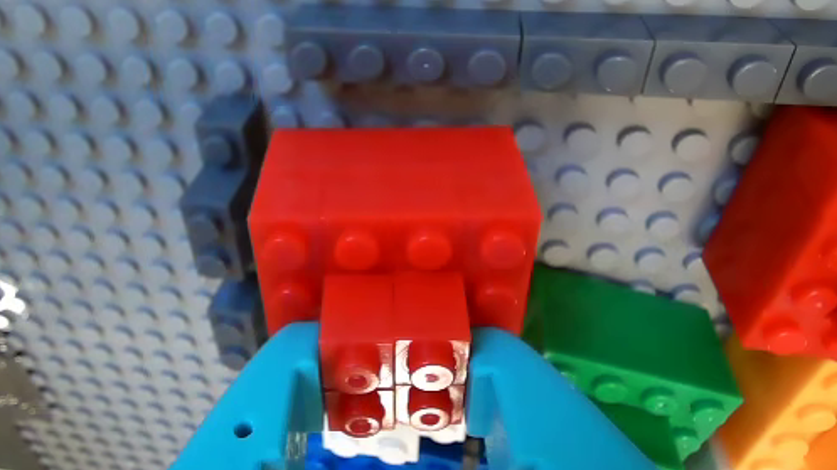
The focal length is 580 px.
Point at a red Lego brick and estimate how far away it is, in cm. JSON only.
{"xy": [809, 214], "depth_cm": 7.0}
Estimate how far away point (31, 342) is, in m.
0.147
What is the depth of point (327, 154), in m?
0.077
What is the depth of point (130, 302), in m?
0.131
